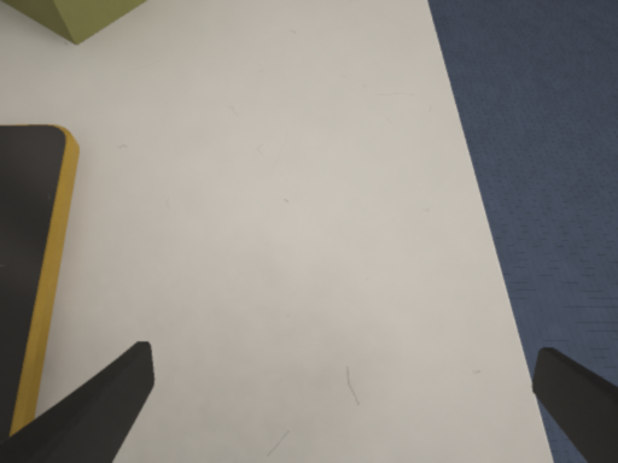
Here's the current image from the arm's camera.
**Question:** What's the camera depth reading for the spot at pixel (368, 195), in inches?
**Answer:** 5.9 inches

**Question:** I'm trying to figure out if the spot at pixel (133, 78) or the spot at pixel (268, 362) is closer to the camera. Which?
**Answer:** the spot at pixel (268, 362)

**Question:** Depth estimate for the spot at pixel (348, 69), please. (Unit: inches)
**Answer:** 7.2 inches

**Question:** Depth of the spot at pixel (383, 98) from the viewer, in inches?
**Answer:** 7.0 inches

**Question:** Please tell me the depth of the spot at pixel (406, 60) as seen from the camera. (Unit: inches)
**Answer:** 7.5 inches

**Question:** So how far away from us is the spot at pixel (610, 171) in this picture, in inches?
**Answer:** 56.8 inches

